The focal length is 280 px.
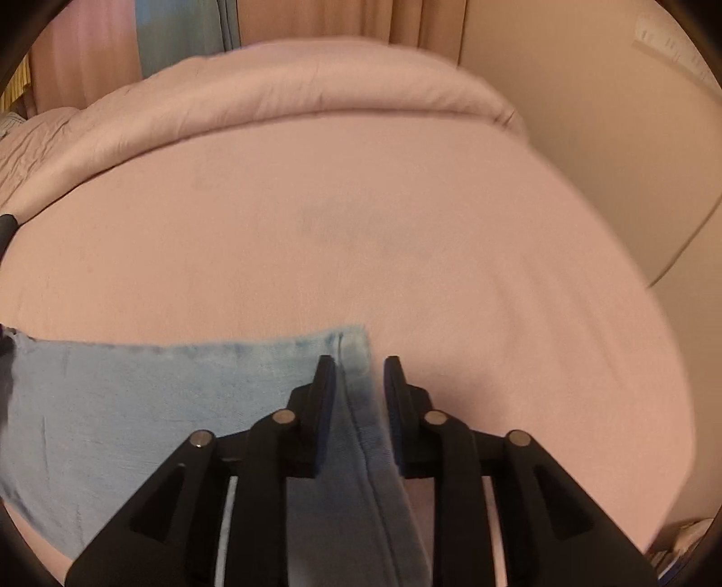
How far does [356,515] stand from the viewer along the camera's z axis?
0.359 feet

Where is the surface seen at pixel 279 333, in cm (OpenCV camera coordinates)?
(-5.2, 2.5, 17.1)

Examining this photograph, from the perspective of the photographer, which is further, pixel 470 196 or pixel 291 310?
pixel 470 196

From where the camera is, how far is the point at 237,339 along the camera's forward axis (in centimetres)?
16.4

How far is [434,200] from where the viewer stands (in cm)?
26.4

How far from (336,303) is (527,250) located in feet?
0.64

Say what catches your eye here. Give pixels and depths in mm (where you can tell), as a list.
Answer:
- pants (158, 406): 130 mm
- beige wall (586, 135)

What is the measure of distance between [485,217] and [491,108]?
304 millimetres

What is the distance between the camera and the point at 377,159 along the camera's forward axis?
29.6cm

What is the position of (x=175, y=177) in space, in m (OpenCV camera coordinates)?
(-0.235, -0.146, 0.272)

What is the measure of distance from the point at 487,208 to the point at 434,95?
0.754 feet

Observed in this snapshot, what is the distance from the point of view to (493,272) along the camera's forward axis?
224 millimetres

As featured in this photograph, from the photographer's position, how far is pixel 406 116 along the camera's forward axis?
0.36 m

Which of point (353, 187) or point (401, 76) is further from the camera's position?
point (401, 76)

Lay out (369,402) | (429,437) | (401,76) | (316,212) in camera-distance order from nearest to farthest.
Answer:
1. (429,437)
2. (369,402)
3. (316,212)
4. (401,76)

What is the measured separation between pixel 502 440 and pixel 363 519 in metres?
0.09

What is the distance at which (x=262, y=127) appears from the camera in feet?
1.05

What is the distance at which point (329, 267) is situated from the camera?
0.21 m
